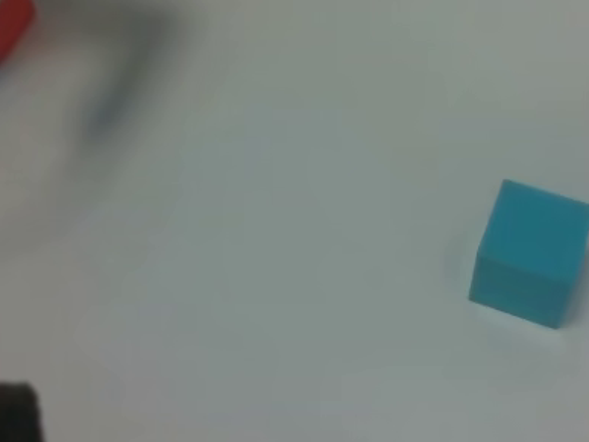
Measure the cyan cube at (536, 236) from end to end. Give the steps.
Actual span: about 5.7 cm
Edges: (512, 313), (550, 193)
Apparent span = sqrt((550 - 512)^2 + (313 - 193)^2) = 126 px
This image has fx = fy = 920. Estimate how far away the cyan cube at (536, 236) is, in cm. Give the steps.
Distance = focal length * actual span / apparent span = 920 * 5.7 / 126 = 41.6 cm
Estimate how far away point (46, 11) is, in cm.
56.2
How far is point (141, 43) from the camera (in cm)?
54.5
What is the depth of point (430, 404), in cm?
39.9
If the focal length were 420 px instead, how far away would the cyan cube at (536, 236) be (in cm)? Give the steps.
Distance = focal length * actual span / apparent span = 420 * 5.7 / 126 = 19.0 cm
